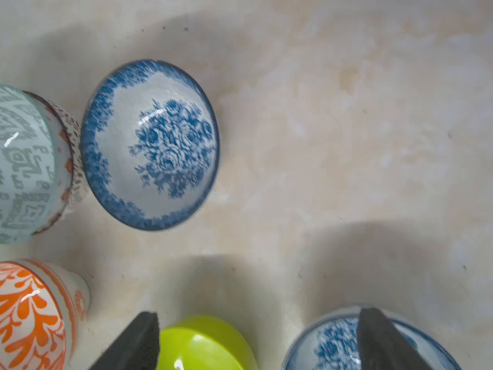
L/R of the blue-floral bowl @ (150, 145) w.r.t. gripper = left
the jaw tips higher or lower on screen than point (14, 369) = higher
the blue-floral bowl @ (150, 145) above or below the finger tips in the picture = above
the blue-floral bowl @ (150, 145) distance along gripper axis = 16.6 cm
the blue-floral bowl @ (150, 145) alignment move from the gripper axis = left: 9.4 cm and down: 2.6 cm
